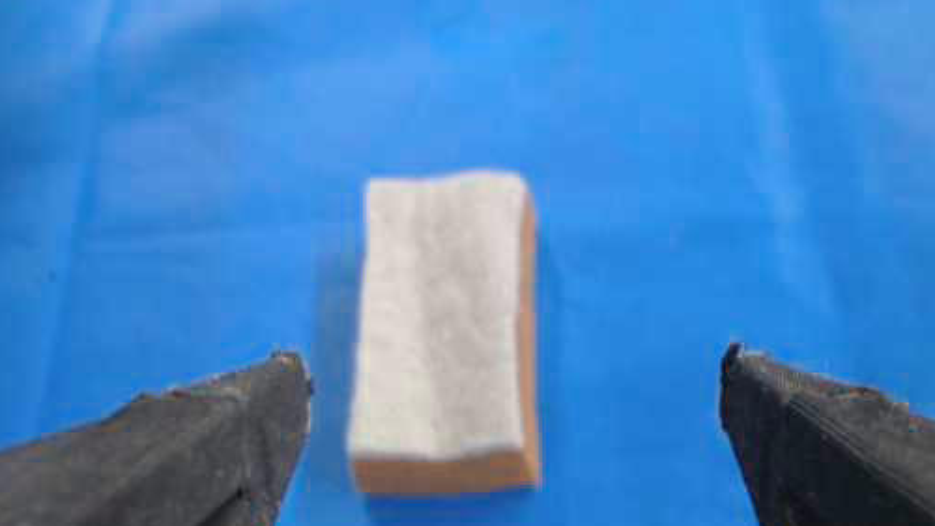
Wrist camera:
Q: How wide must the gripper open to fit around the sponge in cm? Digits only.
A: 5.6
Q: How far does the sponge extend at its longest in cm? Digits only.
A: 10.7
